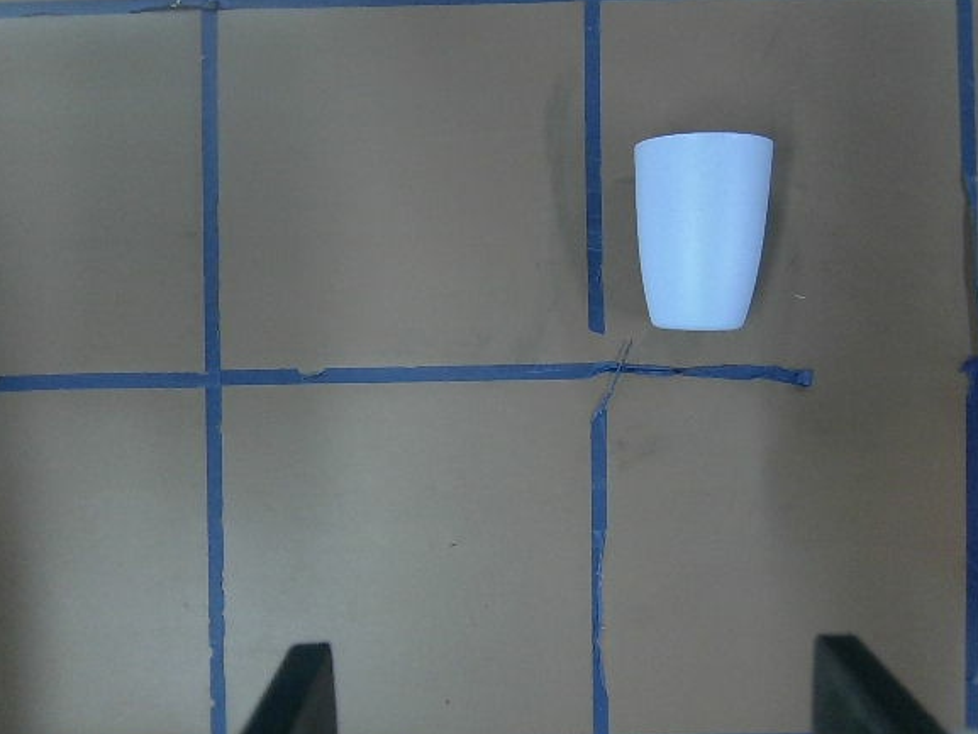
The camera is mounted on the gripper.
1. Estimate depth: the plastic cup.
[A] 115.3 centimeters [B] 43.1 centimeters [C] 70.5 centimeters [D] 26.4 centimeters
[B]
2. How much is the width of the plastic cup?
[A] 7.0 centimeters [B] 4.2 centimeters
[A]
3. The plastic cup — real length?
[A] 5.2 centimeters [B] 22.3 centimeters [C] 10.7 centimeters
[C]
